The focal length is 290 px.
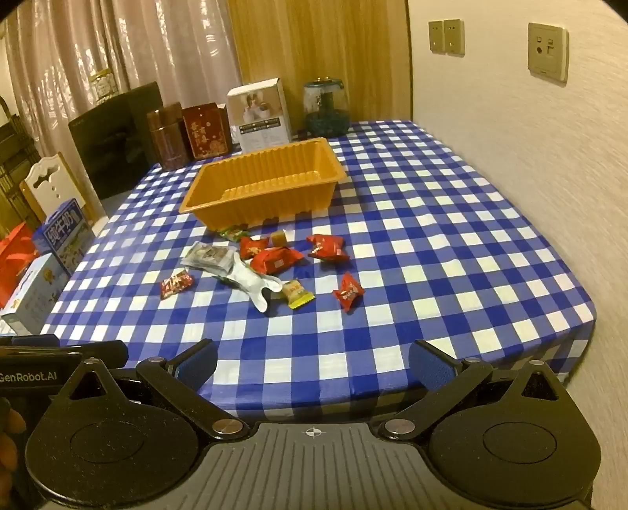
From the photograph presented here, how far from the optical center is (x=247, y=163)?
584 mm

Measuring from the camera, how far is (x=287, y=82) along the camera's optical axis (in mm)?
734

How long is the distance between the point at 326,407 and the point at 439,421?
217 millimetres

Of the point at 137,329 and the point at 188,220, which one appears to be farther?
the point at 188,220

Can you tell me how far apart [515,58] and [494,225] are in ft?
0.989

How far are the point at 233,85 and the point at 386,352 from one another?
1.677 meters

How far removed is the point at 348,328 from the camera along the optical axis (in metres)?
0.307

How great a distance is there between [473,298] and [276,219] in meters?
0.329

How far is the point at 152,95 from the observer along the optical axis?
2.961 ft

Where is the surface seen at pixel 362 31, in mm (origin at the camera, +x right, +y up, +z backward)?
(141, 691, -633)

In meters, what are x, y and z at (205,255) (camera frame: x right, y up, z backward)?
(-0.156, 0.022, -0.406)

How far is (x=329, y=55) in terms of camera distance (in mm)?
684

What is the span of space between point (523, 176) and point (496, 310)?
28.1 centimetres

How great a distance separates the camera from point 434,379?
0.099 meters

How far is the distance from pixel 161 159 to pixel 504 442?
92.7 cm

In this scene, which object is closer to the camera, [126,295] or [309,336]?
[309,336]

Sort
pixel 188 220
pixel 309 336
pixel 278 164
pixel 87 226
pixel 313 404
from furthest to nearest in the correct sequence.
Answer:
pixel 87 226 > pixel 278 164 > pixel 188 220 > pixel 309 336 > pixel 313 404

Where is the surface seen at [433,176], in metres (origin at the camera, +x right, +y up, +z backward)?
(0.241, 0.190, -0.537)

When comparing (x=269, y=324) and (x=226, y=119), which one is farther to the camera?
(x=226, y=119)

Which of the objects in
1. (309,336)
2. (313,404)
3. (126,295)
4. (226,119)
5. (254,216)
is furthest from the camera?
(226,119)

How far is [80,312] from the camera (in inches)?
14.63

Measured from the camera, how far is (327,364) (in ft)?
0.916

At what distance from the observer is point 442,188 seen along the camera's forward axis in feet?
1.644
